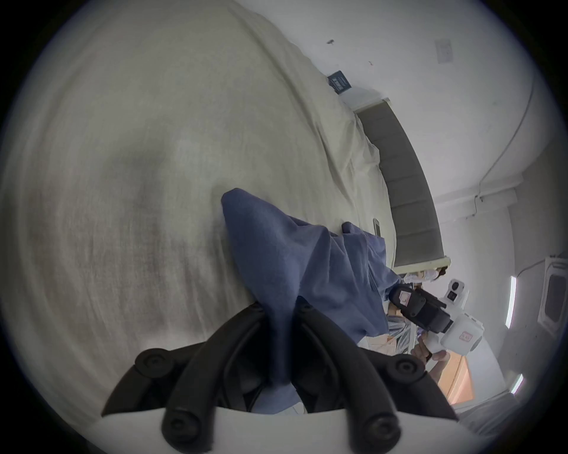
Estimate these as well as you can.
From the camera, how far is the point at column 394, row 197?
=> 0.801 meters.
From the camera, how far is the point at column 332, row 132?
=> 0.373 meters.
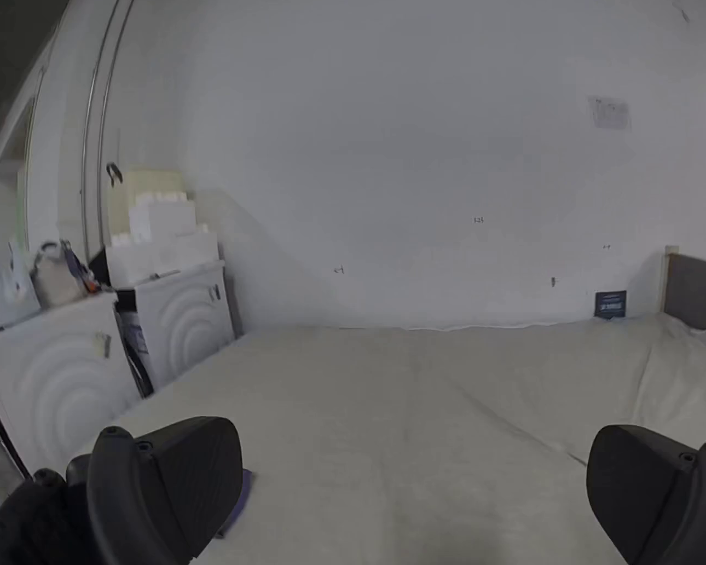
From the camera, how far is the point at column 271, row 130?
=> 1.456 meters.
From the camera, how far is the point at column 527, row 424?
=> 0.583 meters.
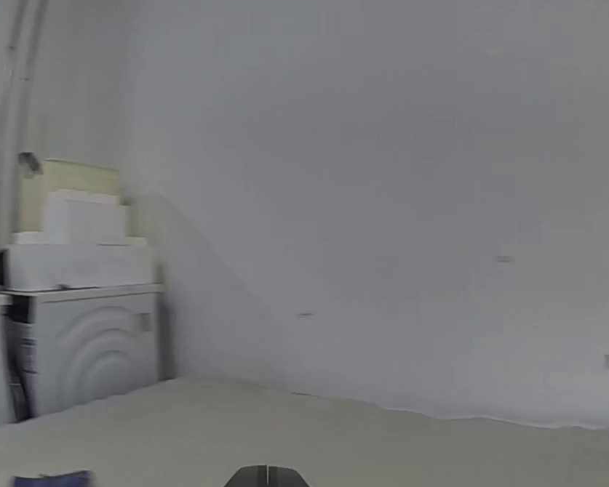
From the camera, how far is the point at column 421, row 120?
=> 1.276 meters.
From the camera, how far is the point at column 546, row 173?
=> 1.092 meters.
